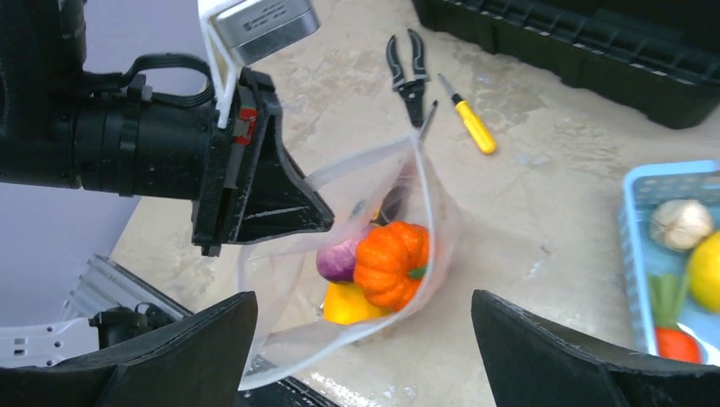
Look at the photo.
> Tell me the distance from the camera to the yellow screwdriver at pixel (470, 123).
47.1 centimetres.
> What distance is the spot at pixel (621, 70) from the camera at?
35.6 centimetres.
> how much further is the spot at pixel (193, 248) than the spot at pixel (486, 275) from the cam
17.9 centimetres.
